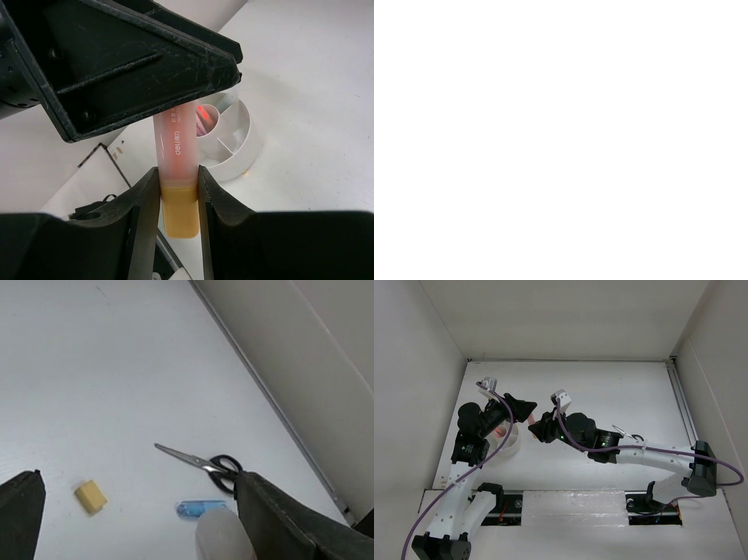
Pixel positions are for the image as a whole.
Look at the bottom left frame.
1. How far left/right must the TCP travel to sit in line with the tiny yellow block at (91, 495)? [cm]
Left by 6.7 cm.
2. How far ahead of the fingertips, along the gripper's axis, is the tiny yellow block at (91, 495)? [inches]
~6.8 in.
